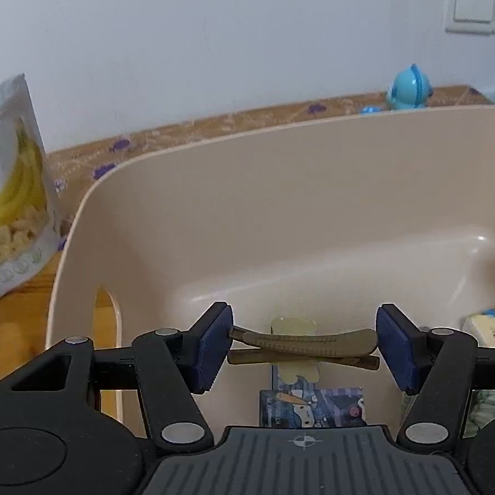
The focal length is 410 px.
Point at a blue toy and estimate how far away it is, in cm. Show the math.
Pixel: (409, 87)
Edges: (387, 88), (431, 85)
Size in the image = √((431 - 387)² + (88 - 85)²) = 44 px
Physical size ≈ 5.2 cm
Depth = focal length × physical size / size in the image = 410 × 5.2 / 44 = 48.5 cm
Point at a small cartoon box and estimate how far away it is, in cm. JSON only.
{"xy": [312, 406], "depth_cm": 18.0}
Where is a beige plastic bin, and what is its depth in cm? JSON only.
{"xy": [340, 162], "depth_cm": 26.0}
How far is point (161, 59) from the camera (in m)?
0.449
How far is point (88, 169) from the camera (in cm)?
43.3
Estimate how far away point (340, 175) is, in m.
0.266
